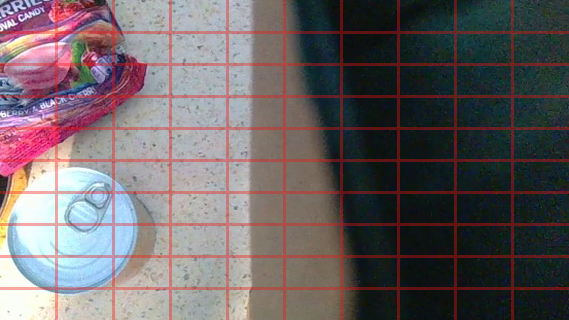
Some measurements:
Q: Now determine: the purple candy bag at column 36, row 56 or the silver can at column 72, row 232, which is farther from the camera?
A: the purple candy bag
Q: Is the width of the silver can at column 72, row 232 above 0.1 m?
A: no
